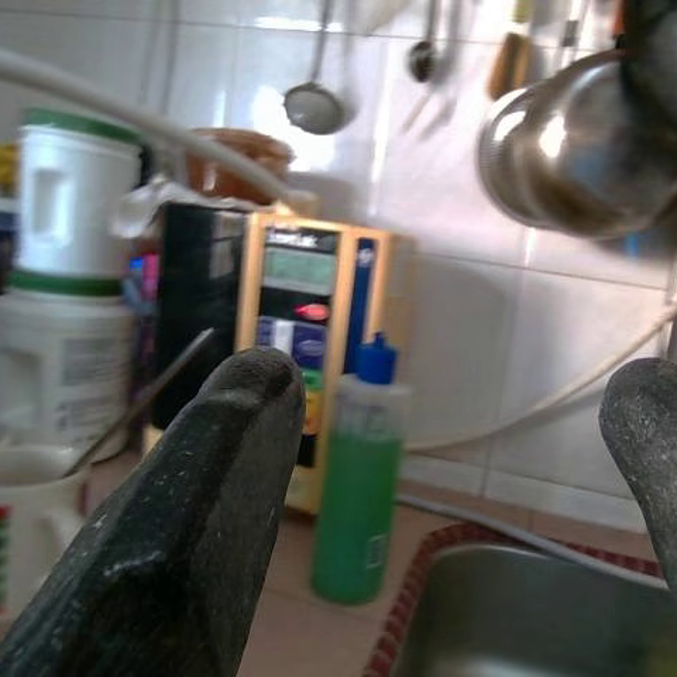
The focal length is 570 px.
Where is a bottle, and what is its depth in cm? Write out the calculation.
Pixel: (356, 487)
Endpoints: (343, 604), (381, 333)
Apparent size = √((381 − 343)² + (604 − 333)²) = 274 px
Real size ≈ 21.2 cm
Distance = focal length × real size / apparent size = 570 × 21.2 / 274 = 44.1 cm
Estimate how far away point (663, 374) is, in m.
0.094
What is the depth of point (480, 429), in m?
0.659
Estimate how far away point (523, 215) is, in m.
0.595
